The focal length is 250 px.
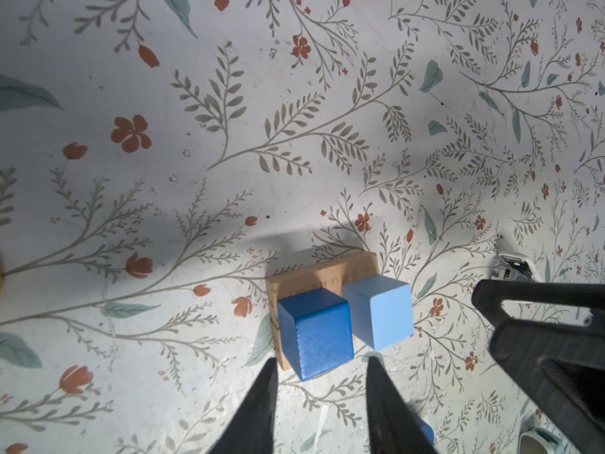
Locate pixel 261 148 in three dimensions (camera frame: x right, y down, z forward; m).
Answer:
(-0.023, -0.044, 0.155)

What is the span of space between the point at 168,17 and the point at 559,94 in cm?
41.3

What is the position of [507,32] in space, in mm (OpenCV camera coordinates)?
(209, -185, 243)

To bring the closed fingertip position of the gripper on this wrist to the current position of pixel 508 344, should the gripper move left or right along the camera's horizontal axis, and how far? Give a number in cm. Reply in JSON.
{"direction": "right", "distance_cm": 7.2}

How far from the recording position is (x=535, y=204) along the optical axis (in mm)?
273

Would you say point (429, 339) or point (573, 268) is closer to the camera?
point (429, 339)

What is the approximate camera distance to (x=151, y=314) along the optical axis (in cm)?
13.6

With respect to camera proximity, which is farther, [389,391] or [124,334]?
[124,334]

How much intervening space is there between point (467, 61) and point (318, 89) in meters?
0.161

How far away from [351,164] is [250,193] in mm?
74

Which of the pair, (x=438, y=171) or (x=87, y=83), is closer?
(x=87, y=83)

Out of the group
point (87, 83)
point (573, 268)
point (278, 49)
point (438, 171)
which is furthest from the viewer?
point (573, 268)

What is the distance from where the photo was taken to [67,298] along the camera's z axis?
124 millimetres

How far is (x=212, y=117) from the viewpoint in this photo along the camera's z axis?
5.67 inches

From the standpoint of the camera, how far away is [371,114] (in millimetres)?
184

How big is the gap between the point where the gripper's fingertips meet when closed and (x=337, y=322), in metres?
0.036

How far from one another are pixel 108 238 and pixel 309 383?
141 millimetres

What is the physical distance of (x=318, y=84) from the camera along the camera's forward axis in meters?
0.167

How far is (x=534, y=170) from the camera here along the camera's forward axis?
0.270 metres

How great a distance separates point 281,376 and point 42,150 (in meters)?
0.162

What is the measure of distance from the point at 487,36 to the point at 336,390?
0.323 m

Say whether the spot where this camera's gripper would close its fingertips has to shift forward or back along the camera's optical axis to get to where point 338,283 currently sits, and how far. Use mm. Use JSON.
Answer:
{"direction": "forward", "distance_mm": 67}

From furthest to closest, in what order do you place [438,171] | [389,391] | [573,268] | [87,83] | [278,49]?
[573,268], [438,171], [278,49], [87,83], [389,391]

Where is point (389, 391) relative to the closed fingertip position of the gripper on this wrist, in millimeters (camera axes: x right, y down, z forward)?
(19, -5, -20)

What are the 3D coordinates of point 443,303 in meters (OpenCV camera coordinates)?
(0.127, 0.064, 0.219)

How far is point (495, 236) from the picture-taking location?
246 millimetres

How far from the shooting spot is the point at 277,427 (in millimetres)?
164
